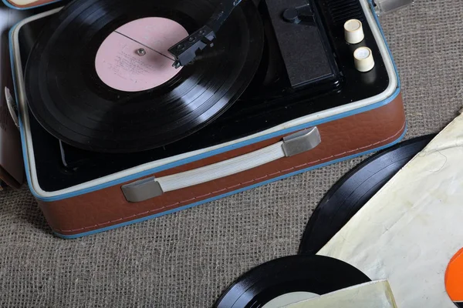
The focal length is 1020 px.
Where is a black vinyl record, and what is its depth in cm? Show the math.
Location: (356, 192)
Endpoints: (299, 247), (432, 135)
Size in the image = √((432 - 299)² + (247 - 135)²) = 174 px
True size ≈ 17.8 cm
Depth = focal length · true size / size in the image = 1020 · 17.8 / 174 = 104.3 cm
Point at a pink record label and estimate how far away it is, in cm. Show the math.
Location: (139, 54)
Endpoints: (100, 78), (183, 27)
Size in the image = √((183 - 100)² + (78 - 27)²) = 97 px
True size ≈ 10.3 cm
Depth = focal length · true size / size in the image = 1020 · 10.3 / 97 = 108.3 cm
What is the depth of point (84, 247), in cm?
107.9
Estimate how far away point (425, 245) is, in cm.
100.5
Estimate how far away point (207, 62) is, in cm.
104.3
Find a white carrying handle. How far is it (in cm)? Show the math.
Location: (222, 167)
Endpoints: (125, 196), (319, 138)
Size in the image = √((319 - 125)² + (196 - 138)²) = 202 px
True size ≈ 20.4 cm
Depth = focal length · true size / size in the image = 1020 · 20.4 / 202 = 103.0 cm
